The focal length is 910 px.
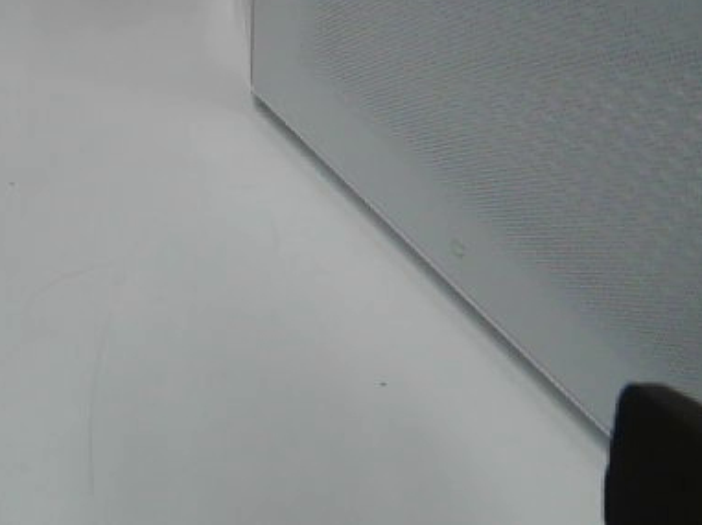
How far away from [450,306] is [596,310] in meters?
0.09

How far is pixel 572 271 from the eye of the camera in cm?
37.1

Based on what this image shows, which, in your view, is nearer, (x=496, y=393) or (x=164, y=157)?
(x=496, y=393)

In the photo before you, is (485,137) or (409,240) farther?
(409,240)

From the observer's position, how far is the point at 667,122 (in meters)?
0.31

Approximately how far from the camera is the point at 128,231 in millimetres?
452

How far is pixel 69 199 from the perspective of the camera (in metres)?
0.46

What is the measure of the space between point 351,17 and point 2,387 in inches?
8.99

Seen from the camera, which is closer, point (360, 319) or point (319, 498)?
point (319, 498)

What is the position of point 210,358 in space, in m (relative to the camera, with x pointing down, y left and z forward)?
(0.043, 0.063, 0.404)

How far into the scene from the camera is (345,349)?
0.41m

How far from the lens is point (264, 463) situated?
37.1 centimetres

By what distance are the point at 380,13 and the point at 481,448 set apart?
0.628 feet

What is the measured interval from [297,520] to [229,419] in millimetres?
54

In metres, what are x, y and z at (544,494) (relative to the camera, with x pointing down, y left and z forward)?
(0.093, -0.077, 0.376)

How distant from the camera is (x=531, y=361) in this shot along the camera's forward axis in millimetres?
419

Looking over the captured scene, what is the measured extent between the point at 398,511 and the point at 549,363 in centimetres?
9.7

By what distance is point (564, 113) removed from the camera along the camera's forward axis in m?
0.34

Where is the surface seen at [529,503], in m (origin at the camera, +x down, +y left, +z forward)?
(0.096, -0.071, 0.373)

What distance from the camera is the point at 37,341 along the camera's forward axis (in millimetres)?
401

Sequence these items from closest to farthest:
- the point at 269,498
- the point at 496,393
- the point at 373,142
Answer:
the point at 269,498 → the point at 496,393 → the point at 373,142

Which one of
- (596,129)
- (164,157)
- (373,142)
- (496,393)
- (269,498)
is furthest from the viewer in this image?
(164,157)

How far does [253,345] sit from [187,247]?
6.9cm
